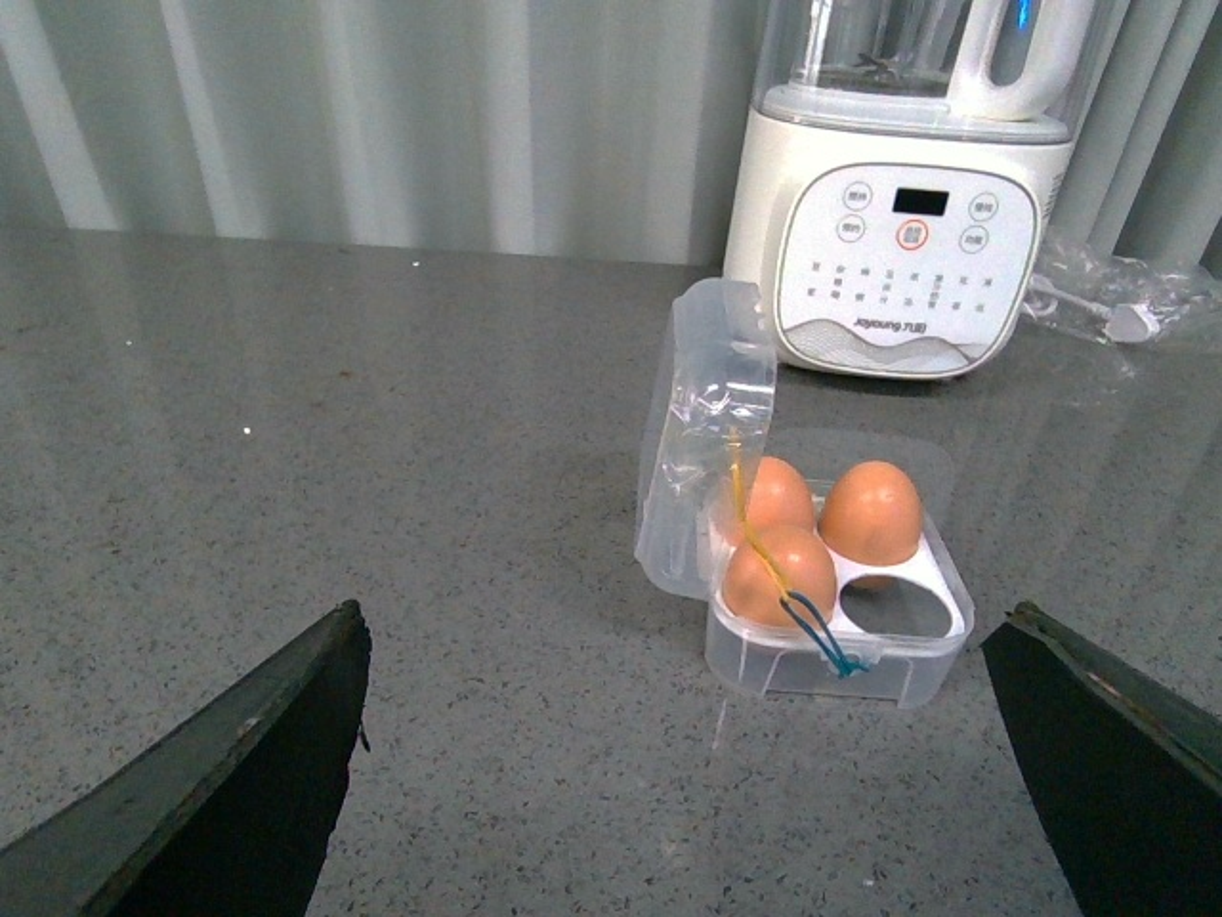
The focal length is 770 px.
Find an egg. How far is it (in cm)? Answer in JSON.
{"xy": [871, 514], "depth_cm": 31.2}
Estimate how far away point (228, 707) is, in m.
0.077
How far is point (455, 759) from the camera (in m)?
0.266
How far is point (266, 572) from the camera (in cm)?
34.4
